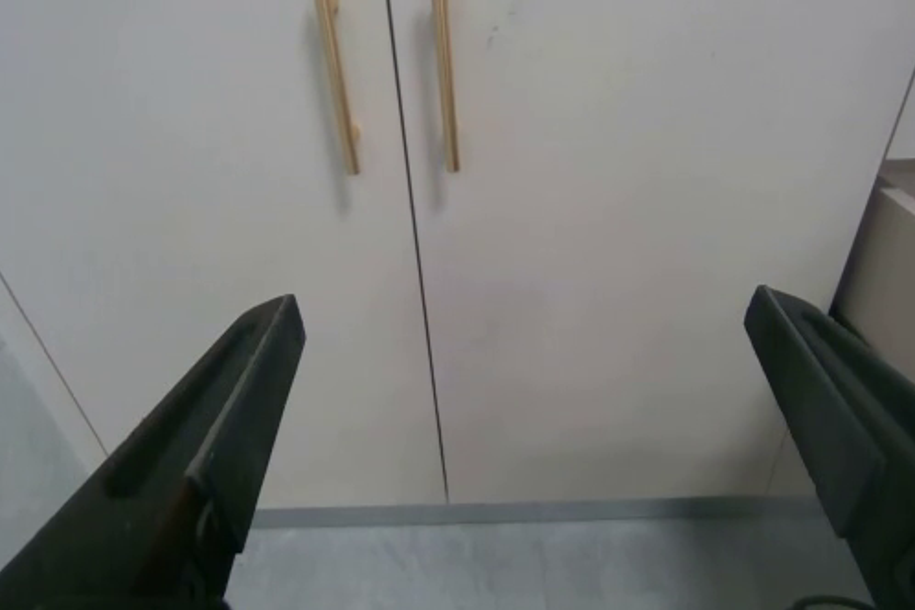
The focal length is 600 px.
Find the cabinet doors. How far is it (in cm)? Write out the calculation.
Location: (632, 239)
Endpoints: (421, 250), (847, 250)
Size in pixels = 847 - 421 = 426 px
Physical size ≈ 39.8 cm
Depth = focal length · physical size / size in pixels = 600 · 39.8 / 426 = 56.1 cm
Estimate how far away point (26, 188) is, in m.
0.49
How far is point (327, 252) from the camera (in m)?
0.54
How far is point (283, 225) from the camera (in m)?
0.52
